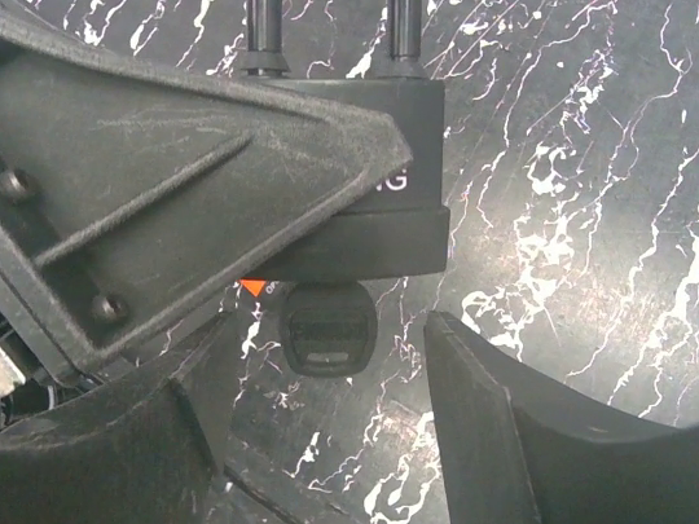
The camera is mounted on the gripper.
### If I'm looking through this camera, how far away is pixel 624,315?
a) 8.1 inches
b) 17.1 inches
b

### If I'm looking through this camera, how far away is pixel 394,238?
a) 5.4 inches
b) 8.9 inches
a

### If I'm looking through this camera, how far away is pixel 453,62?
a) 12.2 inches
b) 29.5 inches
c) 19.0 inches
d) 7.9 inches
c

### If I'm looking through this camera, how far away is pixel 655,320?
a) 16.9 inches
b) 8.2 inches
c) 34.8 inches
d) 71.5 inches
a

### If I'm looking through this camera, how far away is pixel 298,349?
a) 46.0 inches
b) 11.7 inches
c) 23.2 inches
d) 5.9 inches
d

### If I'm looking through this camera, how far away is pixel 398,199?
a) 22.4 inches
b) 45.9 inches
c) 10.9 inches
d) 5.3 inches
d

